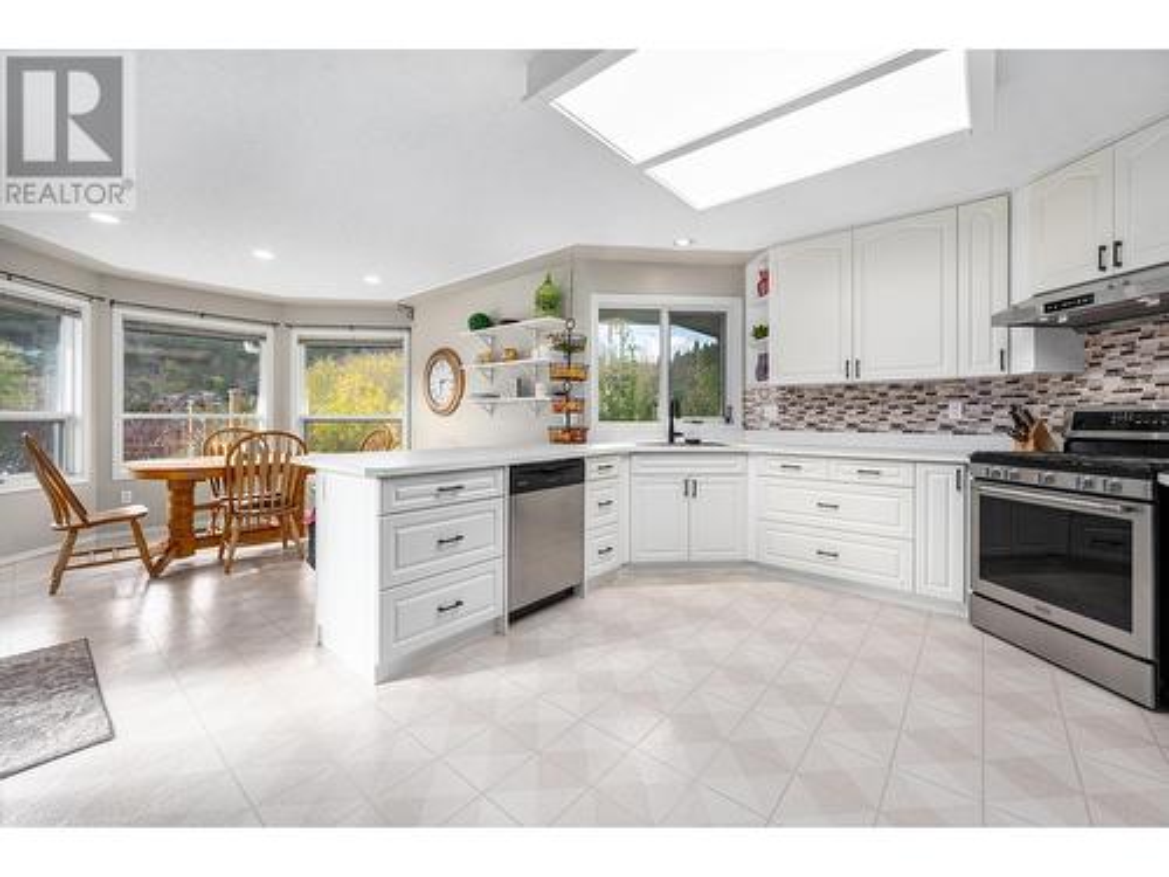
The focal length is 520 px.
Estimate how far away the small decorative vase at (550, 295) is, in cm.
387.9
